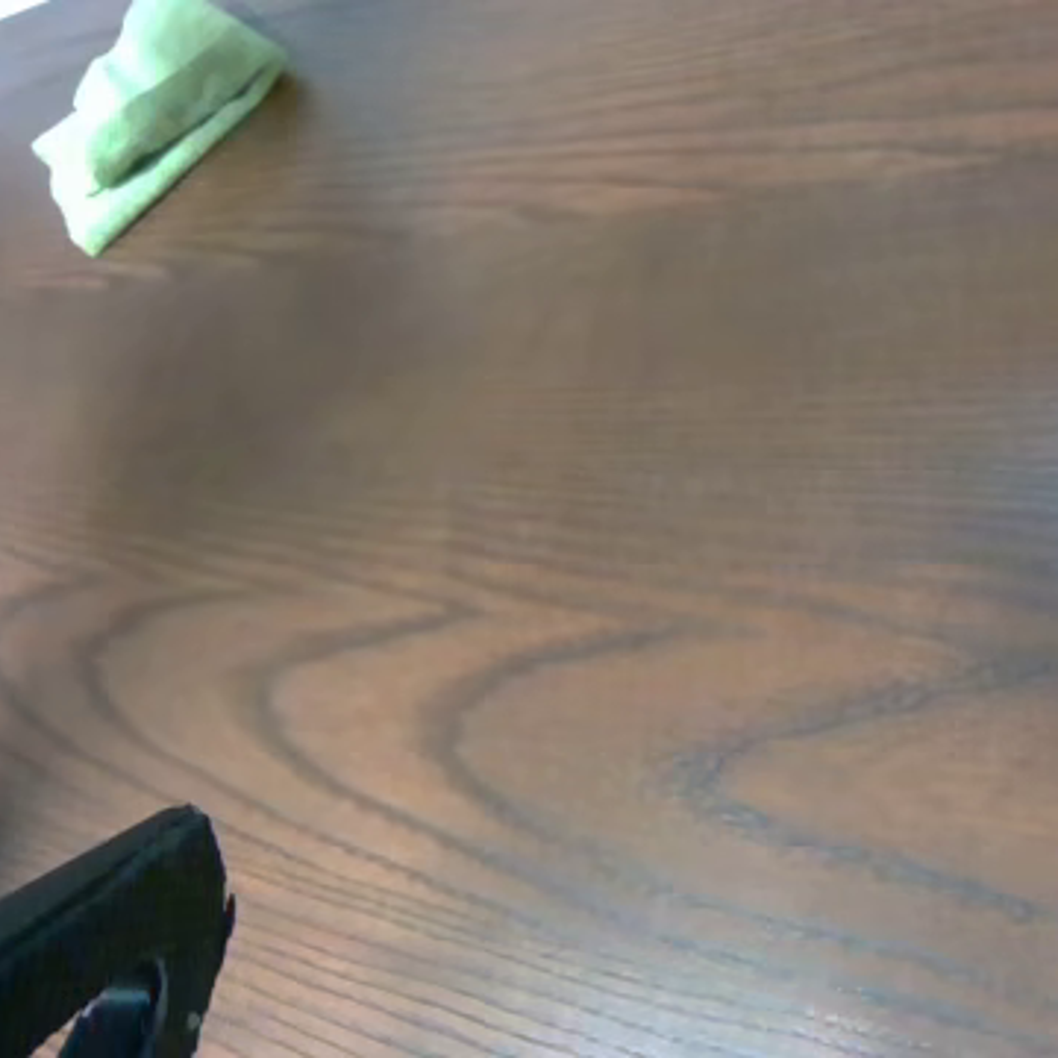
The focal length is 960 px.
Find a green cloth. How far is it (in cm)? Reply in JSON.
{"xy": [186, 72], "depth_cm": 54.7}
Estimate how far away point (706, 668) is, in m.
0.294
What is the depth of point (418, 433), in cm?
39.2
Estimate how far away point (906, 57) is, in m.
0.366
